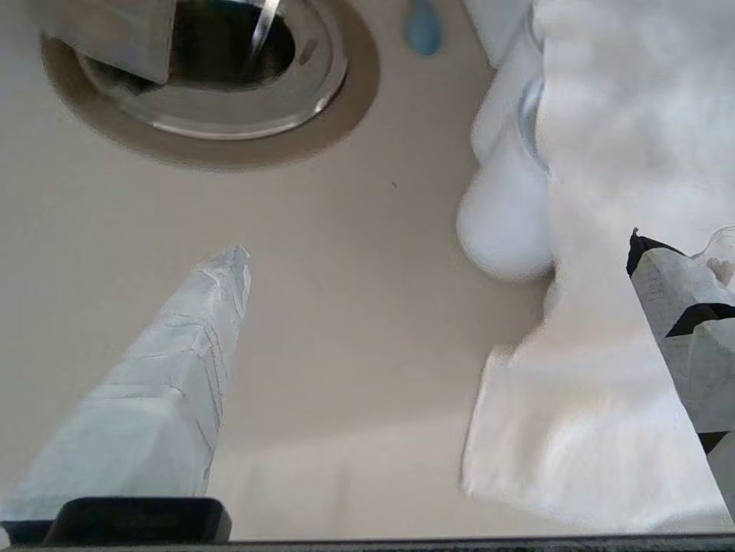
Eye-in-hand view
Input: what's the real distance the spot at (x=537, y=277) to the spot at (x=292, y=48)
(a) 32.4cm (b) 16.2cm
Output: a
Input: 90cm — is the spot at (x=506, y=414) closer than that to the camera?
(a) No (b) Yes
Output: b
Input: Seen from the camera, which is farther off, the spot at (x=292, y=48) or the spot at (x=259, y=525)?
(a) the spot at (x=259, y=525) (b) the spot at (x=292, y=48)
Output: b
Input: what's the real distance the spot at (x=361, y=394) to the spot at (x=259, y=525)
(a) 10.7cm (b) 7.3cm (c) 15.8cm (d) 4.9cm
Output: a
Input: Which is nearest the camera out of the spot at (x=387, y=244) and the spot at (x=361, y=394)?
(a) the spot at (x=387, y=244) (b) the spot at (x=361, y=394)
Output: b
